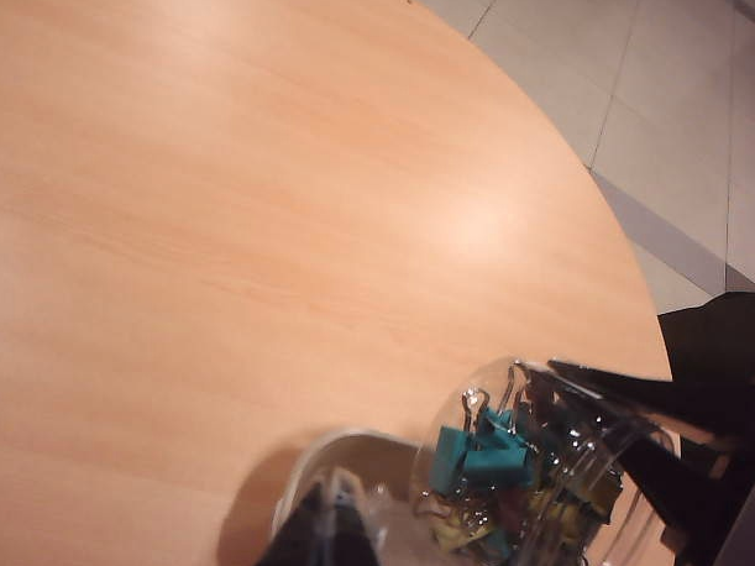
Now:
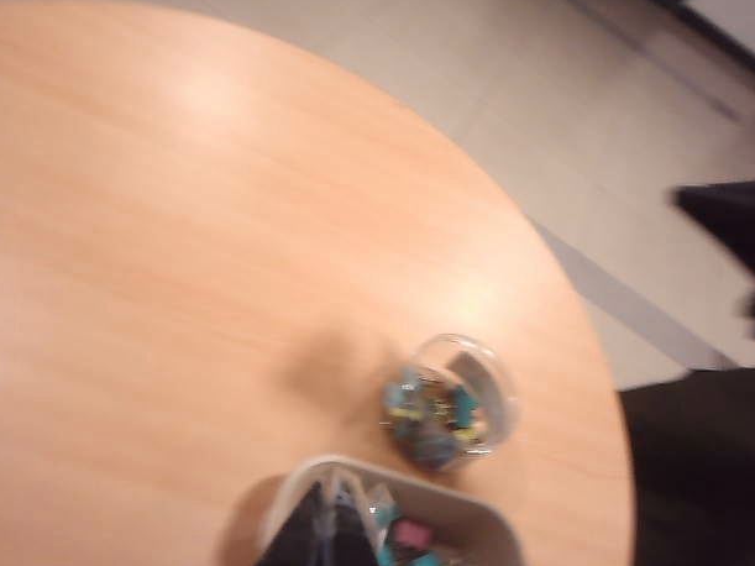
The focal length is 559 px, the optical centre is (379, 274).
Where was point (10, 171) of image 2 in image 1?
out of view
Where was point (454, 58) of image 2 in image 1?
out of view
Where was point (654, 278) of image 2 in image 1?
[669, 192]
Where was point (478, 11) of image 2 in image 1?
out of view
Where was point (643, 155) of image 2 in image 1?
[657, 59]
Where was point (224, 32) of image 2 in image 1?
out of view
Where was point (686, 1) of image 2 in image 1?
out of view
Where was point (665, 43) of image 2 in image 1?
out of view
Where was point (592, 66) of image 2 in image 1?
out of view
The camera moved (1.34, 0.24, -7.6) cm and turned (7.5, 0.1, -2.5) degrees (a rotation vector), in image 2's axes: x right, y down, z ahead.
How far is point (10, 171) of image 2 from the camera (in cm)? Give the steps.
Match in image 1: out of view, so can't triangulate
Depth by eye ~ 47.3 cm
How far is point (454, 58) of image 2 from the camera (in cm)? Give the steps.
Match in image 1: out of view, so can't triangulate
Depth by eye ~ 252.7 cm
